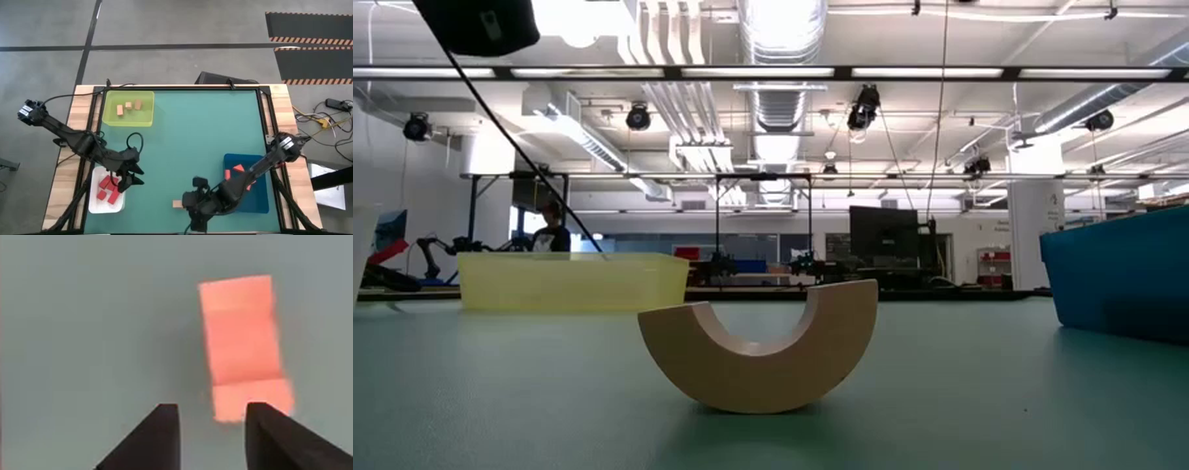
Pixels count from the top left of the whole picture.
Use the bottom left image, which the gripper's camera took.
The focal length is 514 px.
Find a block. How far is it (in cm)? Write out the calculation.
Location: (240, 347)
Edge pixels: (207, 353), (279, 344)
Size in the image = sqrt((279 - 207)^2 + (353 - 344)^2) = 73 px
Real size: about 3.1 cm
Distance = focal length * real size / size in the image = 514 * 3.1 / 73 = 21.8 cm
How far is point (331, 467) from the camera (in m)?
0.075
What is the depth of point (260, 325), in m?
0.221
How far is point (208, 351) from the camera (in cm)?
21.8
